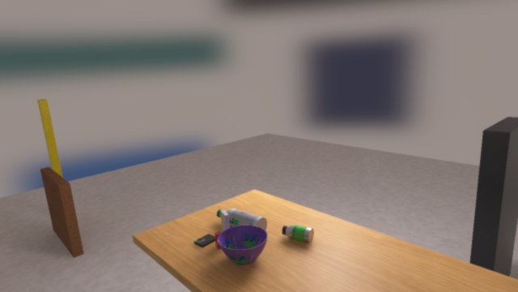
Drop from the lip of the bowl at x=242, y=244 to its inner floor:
7 cm
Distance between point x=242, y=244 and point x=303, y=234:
20 cm
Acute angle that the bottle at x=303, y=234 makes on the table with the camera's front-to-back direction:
60°
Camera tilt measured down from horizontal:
13°
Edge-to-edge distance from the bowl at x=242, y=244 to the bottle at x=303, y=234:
10 cm
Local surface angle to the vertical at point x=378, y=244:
90°
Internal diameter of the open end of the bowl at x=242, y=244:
15 cm
